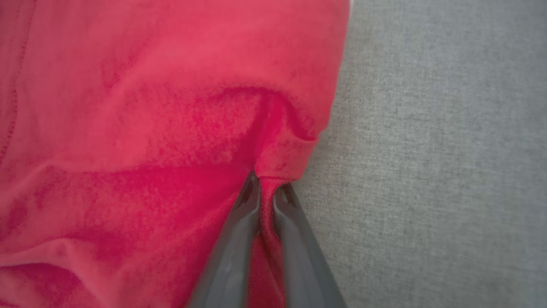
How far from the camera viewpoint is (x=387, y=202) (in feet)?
0.30

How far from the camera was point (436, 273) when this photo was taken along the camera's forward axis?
0.09 m

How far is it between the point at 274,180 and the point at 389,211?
0.05 meters

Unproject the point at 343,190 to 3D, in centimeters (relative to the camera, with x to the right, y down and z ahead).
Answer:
(3.2, 0.9, 9.5)

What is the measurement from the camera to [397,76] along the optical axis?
0.328 ft

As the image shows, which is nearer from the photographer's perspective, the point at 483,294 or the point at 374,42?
the point at 483,294

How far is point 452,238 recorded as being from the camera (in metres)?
0.09

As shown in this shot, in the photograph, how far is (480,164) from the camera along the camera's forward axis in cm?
8.8

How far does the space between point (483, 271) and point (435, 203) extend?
0.111 ft

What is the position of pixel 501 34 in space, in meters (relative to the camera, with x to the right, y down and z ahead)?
(0.114, -0.068, 0.097)

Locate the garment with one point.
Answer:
(150, 128)

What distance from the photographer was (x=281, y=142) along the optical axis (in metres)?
0.09

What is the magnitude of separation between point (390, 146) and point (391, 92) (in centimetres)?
2.7

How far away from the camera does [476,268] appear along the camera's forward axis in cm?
8.3

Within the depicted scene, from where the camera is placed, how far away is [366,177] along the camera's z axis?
0.310 feet

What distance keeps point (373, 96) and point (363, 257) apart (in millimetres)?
74
